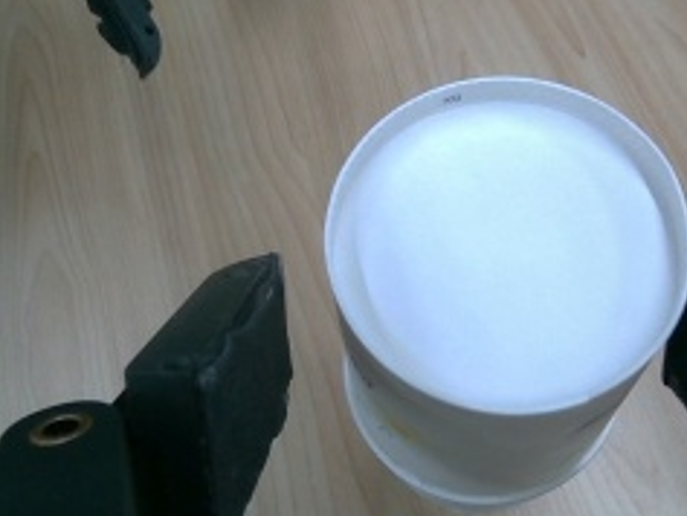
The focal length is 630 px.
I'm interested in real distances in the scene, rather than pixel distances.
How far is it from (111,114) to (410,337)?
0.294 m

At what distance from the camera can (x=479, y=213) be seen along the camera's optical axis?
101mm

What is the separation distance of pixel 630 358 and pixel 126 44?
20.3cm

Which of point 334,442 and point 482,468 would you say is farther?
point 334,442

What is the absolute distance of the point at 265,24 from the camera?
1.161ft

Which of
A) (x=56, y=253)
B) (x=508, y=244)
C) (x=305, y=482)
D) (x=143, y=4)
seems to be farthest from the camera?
(x=56, y=253)

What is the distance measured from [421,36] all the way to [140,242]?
6.99 inches

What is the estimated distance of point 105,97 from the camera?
1.149ft

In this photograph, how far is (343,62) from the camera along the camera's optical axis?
0.336 meters

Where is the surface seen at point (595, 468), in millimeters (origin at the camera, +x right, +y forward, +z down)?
(100, 238, 83)

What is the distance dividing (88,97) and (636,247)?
0.333 m

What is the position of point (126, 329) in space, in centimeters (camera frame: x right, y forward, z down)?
(-9.5, 29.6, 3.2)

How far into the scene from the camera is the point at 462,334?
94 mm

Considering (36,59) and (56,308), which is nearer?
(56,308)

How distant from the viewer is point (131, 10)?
0.220m

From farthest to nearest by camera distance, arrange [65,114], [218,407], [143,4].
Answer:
[65,114] → [143,4] → [218,407]

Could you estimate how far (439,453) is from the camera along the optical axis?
0.108 m

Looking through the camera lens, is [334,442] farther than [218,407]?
Yes

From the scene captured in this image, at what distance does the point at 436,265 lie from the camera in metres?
0.099

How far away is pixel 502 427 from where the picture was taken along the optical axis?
9.0cm

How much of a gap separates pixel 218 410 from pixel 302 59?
29.5cm

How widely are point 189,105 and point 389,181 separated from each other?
0.260m

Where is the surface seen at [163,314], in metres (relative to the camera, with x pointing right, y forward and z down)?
(-0.079, 0.295, 0.025)
